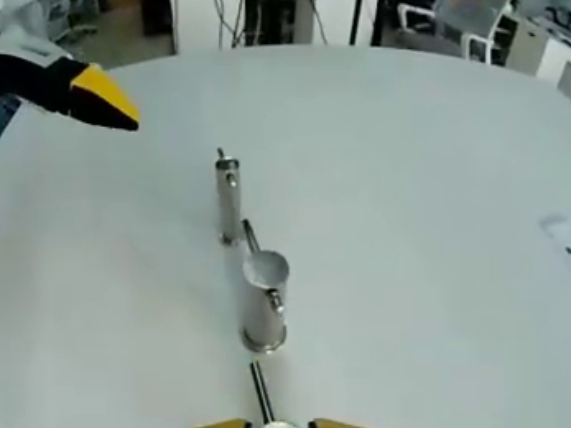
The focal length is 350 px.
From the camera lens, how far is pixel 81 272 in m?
0.205

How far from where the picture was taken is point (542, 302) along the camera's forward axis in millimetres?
212

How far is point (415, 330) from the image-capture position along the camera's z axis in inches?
7.58

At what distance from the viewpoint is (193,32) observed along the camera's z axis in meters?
1.699

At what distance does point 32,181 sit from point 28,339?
0.176 meters

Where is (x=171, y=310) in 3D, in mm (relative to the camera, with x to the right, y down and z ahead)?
(-67, 56, 192)

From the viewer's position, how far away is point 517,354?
181 mm

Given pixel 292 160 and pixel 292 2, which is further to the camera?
pixel 292 2

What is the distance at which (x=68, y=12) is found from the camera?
2883 mm

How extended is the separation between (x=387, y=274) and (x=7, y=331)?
0.855 feet

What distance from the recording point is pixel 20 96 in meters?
0.155

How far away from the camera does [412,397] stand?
0.162m

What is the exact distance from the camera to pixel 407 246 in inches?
9.46

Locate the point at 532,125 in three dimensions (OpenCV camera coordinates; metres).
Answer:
(0.393, -0.156, 0.443)

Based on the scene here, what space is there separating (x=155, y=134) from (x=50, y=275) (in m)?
0.176

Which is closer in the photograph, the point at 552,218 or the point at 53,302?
the point at 53,302

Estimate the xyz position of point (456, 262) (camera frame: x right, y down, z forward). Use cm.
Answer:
(12.6, 3.2, 23.3)

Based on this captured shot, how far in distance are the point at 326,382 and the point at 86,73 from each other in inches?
8.46

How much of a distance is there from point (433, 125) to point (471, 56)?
6.550 ft

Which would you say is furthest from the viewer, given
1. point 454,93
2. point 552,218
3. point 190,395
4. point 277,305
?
point 454,93

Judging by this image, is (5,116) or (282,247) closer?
(282,247)

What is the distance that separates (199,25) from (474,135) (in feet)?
5.728

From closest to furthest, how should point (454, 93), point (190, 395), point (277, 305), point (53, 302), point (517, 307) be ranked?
point (277, 305) → point (190, 395) → point (53, 302) → point (517, 307) → point (454, 93)
